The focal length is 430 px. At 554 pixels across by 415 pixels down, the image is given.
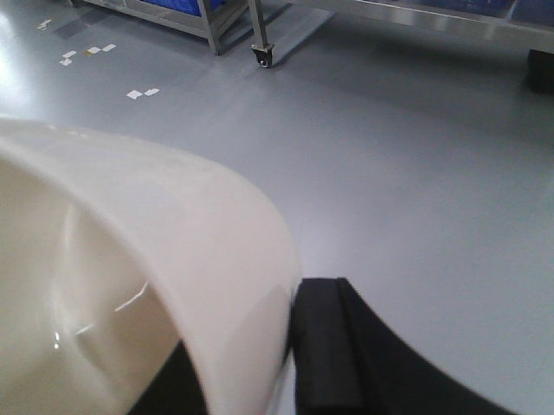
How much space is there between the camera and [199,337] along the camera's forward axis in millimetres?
101

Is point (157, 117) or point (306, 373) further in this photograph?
point (157, 117)

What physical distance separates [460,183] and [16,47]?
2.458 m

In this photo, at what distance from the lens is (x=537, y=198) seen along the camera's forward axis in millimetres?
1239

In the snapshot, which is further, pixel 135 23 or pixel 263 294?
pixel 135 23

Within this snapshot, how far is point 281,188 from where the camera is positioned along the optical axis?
1.413 meters

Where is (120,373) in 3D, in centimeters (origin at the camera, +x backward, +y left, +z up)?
(-18.5, 6.7, -7.8)

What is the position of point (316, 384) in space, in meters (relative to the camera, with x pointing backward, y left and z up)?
(-0.086, -0.008, -0.038)

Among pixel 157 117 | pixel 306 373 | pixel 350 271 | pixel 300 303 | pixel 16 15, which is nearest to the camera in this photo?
pixel 306 373

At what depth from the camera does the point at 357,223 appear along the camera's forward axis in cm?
127.3

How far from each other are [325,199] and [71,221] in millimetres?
1197

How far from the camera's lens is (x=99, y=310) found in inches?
7.50

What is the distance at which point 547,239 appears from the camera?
3.764 feet

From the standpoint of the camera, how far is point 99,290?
0.625 ft

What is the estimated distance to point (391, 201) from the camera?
51.58 inches

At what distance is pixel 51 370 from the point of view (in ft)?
0.596

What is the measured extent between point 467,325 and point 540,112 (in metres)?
0.859

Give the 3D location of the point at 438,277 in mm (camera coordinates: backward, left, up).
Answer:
(-1120, -421, -222)

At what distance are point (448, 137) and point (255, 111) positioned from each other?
2.390 feet

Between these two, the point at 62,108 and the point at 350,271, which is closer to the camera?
the point at 350,271

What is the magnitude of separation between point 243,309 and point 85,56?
245.8cm

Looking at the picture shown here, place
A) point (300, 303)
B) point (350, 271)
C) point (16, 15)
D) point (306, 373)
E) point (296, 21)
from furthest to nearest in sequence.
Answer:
point (16, 15), point (296, 21), point (350, 271), point (300, 303), point (306, 373)
